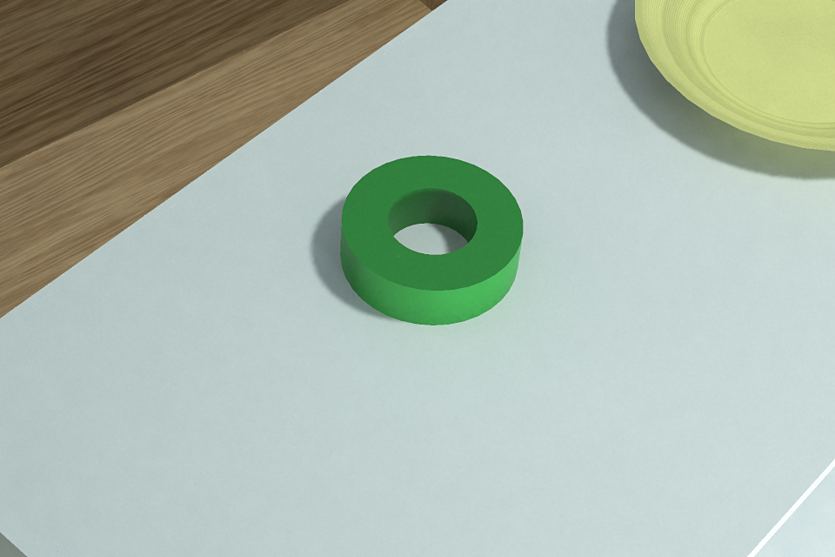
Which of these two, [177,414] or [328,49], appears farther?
[328,49]

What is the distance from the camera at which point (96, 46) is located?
261.5cm

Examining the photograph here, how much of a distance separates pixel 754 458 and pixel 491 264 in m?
0.111

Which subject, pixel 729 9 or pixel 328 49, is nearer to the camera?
pixel 729 9

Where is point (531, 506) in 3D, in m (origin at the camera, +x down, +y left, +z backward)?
(0.074, -0.037, -0.561)

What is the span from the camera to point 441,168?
631 millimetres

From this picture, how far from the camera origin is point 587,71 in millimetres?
697

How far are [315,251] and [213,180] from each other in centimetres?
5.2

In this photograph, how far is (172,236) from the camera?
62.8 cm

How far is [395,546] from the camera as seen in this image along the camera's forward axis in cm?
54.8

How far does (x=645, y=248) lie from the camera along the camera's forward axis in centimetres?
63.7

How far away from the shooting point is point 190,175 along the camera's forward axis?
124.5 cm

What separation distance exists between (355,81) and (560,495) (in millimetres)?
205

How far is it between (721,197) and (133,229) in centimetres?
22.1

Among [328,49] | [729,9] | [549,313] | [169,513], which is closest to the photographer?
[169,513]

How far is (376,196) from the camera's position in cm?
62.0

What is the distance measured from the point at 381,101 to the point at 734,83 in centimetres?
14.2

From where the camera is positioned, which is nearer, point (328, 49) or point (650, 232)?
point (650, 232)

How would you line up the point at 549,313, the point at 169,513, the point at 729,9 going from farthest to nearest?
1. the point at 729,9
2. the point at 549,313
3. the point at 169,513

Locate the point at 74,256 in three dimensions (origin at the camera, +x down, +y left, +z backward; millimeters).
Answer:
(-15, 237, -1189)

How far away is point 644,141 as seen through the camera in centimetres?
67.3

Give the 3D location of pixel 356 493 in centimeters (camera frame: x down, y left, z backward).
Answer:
(7.0, 2.0, -56.1)

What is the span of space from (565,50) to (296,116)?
0.117 metres
